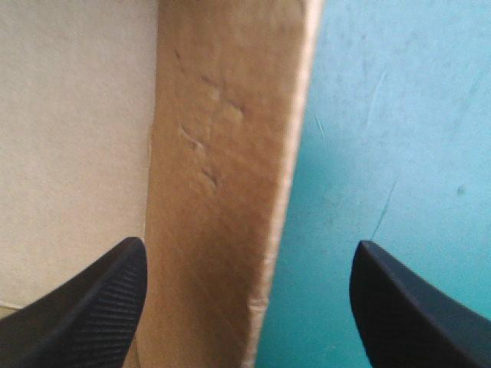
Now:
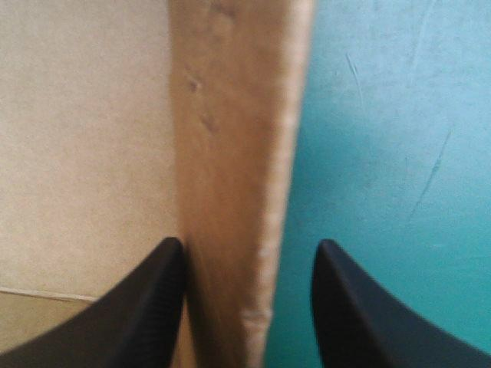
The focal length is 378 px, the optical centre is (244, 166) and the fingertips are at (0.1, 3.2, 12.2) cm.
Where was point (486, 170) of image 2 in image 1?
[424, 215]
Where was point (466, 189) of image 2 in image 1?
[409, 230]
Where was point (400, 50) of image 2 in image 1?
[356, 114]
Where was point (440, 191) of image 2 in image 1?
[388, 230]
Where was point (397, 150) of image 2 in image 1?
[354, 195]
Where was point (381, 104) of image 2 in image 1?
[342, 156]
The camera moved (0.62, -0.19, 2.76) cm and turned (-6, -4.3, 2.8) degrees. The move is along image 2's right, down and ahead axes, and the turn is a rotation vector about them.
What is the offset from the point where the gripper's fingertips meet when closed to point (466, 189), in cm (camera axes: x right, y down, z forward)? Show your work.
In image 1: (409, 230)
Lens distortion: small
With the camera's turn undone = (409, 230) rotated by (6, 4.3, -2.8) degrees = (444, 182)
Parallax in x = 444 - 466 = -22 px
Pixels from centre = 444 - 244 = 200 px
Depth = (focal length * move right - pixels from centre * move ahead) / parallax = (378 * 0.62 - 200 * 2.76) / (-22) = (234.36 - 552) / (-22) = -317.64 / (-22) = 14.4 cm
Right of the camera = (x - centre x) * depth / focal length = (466 - 244) * 14.4 / 378 = 8.5 cm
Down from the camera = (y - centre y) * depth / focal length = (189 - 166) * 14.4 / 378 = 0.9 cm
Offset = (right, down, depth) - fingertips = (8.5, 0.9, 14.4) - (0.1, 3.2, 12.2) = (8.4, -2.3, 2.2) cm
Between the fingers? no
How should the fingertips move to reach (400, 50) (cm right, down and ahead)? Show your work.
In image 1: (356, 114)
Lens distortion: small, but there's too little parallax to triangulate reliably
Depth by eye ~ 14.0 cm
Right of the camera = (x - centre x) * depth / focal length = (400 - 244) * 14.0 / 378 = 5.8 cm
Down from the camera = (y - centre y) * depth / focal length = (50 - 166) * 14.0 / 378 = -4.3 cm
Offset = (right, down, depth) - fingertips = (5.8, -4.3, 14.0) - (0.1, 3.2, 12.2) = (5.7, -7.5, 1.8) cm
Between the fingers? no
